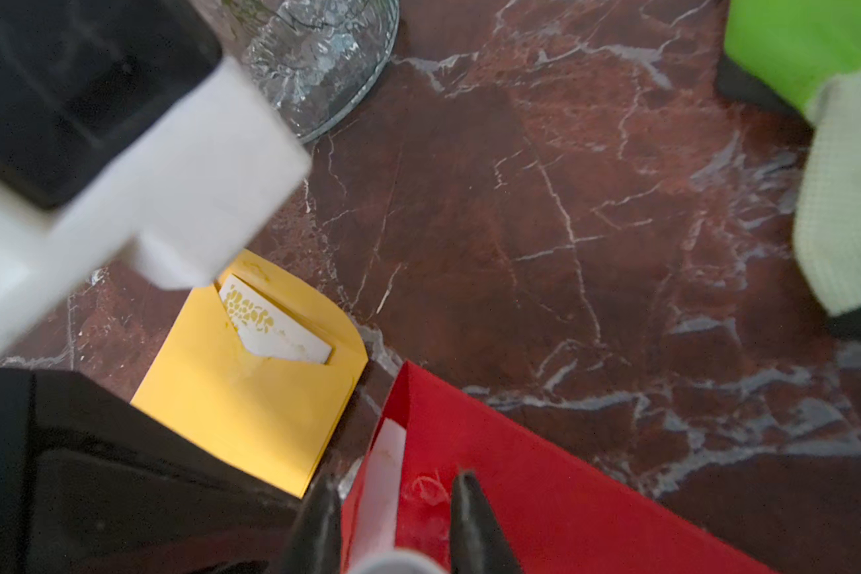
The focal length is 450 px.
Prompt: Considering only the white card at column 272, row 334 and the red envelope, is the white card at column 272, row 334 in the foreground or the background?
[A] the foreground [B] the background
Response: B

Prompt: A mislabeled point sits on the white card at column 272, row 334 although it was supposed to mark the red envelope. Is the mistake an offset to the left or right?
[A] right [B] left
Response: B

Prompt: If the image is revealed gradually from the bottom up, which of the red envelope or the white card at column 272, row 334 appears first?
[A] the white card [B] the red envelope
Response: B

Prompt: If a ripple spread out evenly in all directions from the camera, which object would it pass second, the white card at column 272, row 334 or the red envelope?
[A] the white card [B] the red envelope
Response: A

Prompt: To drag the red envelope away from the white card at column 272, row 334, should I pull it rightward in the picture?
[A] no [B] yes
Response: B

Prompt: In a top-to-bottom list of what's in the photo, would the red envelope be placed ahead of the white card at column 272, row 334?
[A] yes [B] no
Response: B

